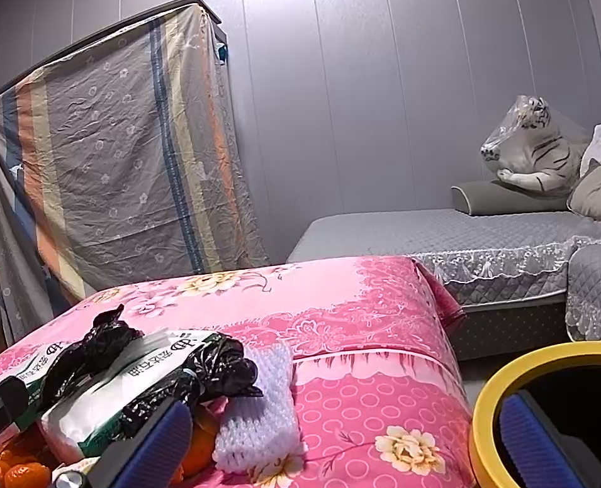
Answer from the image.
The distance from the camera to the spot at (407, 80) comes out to 1.93 meters.
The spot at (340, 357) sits 0.35 meters from the camera.
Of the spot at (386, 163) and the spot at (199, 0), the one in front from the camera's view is the spot at (199, 0).
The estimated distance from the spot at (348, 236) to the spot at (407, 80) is 1.02 meters.
